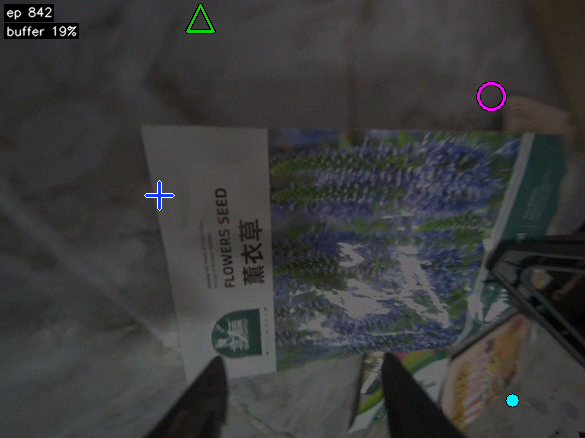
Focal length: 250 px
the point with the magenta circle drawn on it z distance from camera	16.4 cm
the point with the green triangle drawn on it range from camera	9.1 cm
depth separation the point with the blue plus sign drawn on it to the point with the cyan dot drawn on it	21.1 cm
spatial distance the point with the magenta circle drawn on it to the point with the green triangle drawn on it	18.5 cm
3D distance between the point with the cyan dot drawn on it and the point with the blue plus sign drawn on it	47.1 cm
